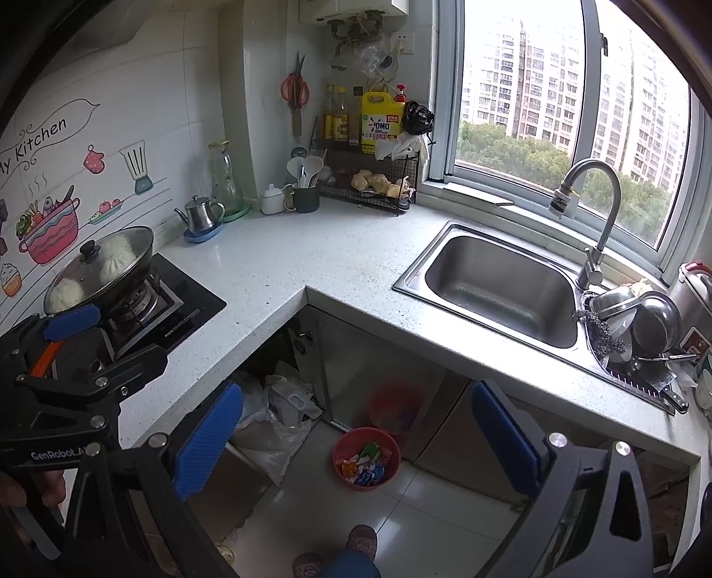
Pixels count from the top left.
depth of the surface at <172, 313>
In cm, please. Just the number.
45
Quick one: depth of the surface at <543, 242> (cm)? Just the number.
68
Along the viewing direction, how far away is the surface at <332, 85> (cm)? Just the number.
67
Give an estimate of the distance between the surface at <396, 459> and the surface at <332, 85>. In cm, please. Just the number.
126
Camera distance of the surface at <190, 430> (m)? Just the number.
0.07
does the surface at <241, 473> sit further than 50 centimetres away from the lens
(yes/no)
Yes
